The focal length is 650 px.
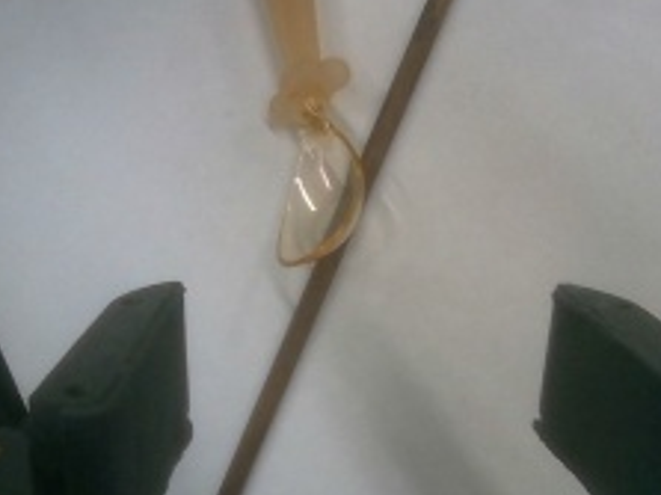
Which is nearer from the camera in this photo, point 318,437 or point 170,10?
point 318,437

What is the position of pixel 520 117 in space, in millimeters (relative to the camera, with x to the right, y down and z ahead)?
(51, -35, 179)

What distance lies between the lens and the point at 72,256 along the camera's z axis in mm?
177

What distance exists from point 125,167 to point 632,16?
150 mm

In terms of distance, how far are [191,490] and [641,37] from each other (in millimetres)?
171

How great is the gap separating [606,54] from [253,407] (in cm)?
13.5

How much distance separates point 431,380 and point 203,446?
5.8 centimetres

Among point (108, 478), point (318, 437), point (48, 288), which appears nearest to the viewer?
point (108, 478)

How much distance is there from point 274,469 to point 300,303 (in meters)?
0.04

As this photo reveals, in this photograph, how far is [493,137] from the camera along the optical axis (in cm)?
17.7

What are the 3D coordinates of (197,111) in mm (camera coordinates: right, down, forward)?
(-39, -40, 190)

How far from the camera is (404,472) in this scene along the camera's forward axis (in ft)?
0.49

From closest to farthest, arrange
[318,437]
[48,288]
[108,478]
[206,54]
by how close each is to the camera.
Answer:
[108,478]
[318,437]
[48,288]
[206,54]

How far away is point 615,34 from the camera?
0.18 m

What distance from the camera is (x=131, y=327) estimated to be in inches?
3.35

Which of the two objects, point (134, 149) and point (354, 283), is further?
point (134, 149)

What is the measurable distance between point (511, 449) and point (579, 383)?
0.07 metres

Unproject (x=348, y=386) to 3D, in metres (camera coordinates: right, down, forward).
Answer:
(0.004, 0.034, 0.157)

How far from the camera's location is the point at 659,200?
167mm

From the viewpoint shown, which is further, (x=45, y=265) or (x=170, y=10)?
(x=170, y=10)

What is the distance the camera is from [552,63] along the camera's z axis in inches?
7.24

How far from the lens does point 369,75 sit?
188 millimetres

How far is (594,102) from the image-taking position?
17.8 centimetres
